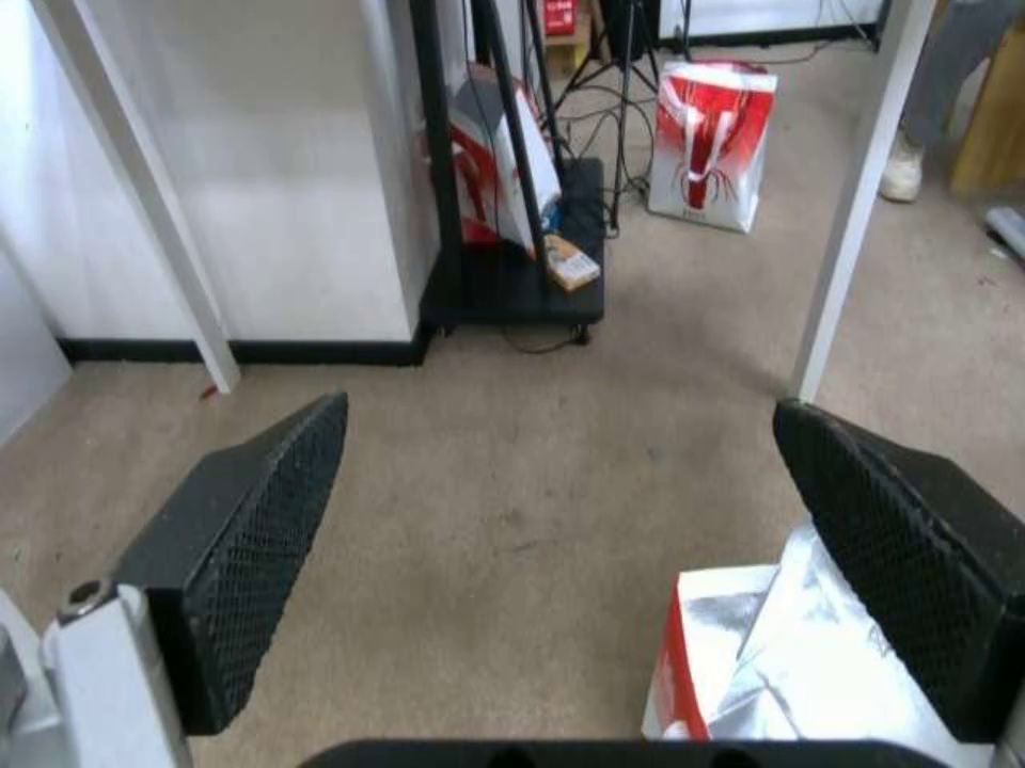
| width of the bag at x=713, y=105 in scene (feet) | 0.9 |
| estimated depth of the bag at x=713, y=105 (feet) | 4.3 |
